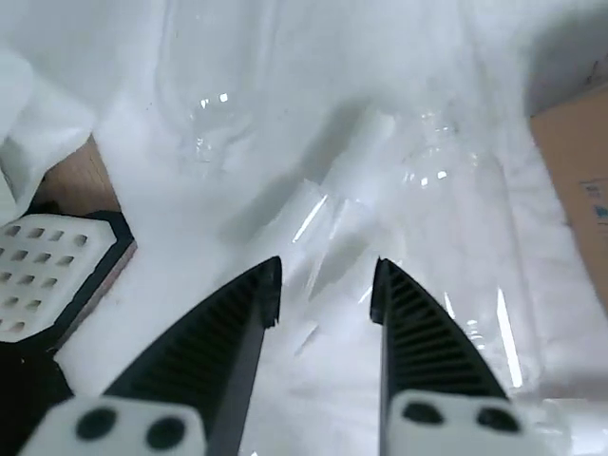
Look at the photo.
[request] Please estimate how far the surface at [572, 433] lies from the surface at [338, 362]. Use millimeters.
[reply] distance from the surface at [572, 433] to the surface at [338, 362] is roughly 99 millimeters
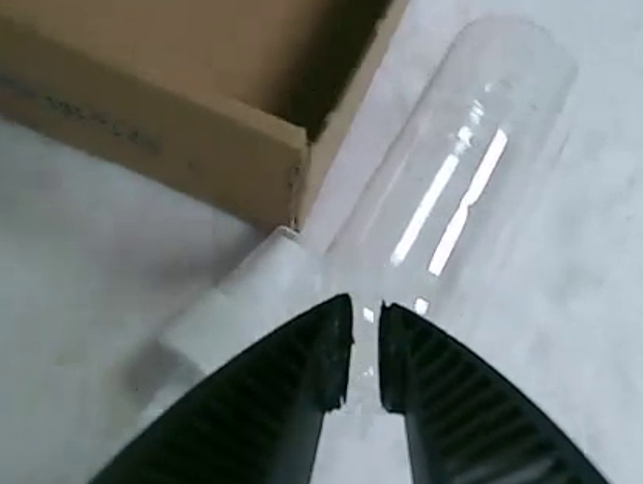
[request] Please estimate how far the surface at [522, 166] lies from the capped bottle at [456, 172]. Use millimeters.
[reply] distance from the surface at [522, 166] to the capped bottle at [456, 172] is roughly 22 millimeters
